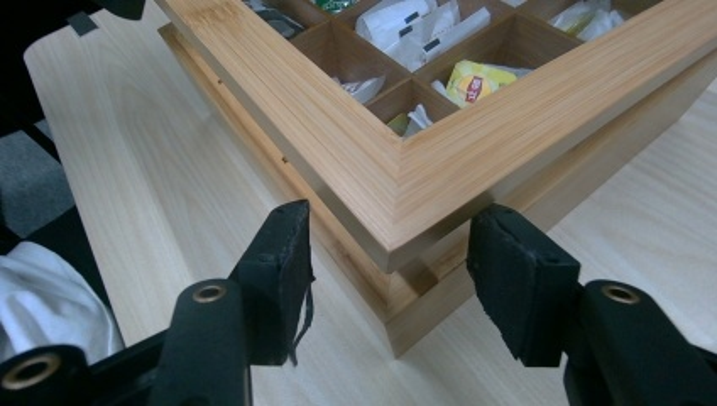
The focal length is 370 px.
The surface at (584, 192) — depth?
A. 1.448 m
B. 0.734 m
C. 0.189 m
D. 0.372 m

C. 0.189 m

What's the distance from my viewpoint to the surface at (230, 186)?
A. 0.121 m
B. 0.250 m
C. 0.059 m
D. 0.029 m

B. 0.250 m

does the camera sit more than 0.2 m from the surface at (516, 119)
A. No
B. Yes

A. No

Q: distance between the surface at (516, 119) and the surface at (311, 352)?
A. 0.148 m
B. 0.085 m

A. 0.148 m

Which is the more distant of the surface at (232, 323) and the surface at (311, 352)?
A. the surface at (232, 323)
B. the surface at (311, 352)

B. the surface at (311, 352)

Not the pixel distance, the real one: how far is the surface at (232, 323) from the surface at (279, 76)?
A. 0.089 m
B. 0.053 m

A. 0.089 m

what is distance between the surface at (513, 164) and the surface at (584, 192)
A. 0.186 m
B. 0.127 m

B. 0.127 m

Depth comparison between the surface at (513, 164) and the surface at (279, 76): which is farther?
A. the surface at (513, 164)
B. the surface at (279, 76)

B. the surface at (279, 76)

